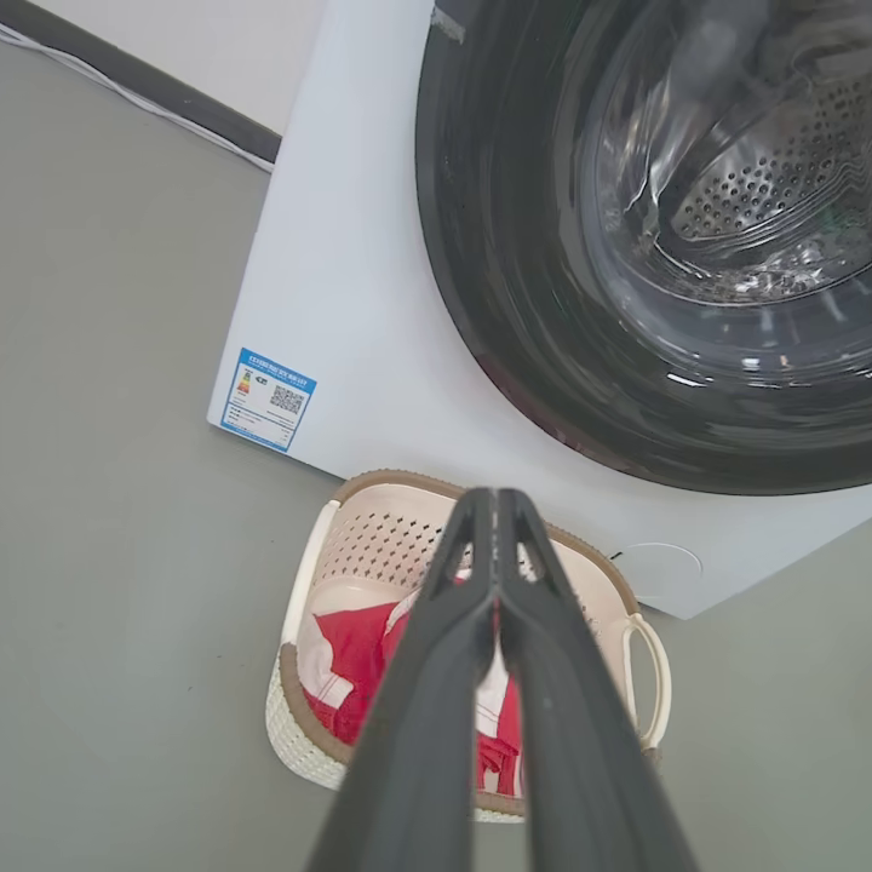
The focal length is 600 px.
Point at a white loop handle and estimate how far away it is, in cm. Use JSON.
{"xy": [330, 510], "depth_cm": 43.7}
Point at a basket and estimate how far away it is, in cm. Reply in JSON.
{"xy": [384, 516], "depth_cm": 51.0}
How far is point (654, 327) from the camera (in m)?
0.45
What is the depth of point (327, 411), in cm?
54.9
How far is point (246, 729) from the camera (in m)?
0.46
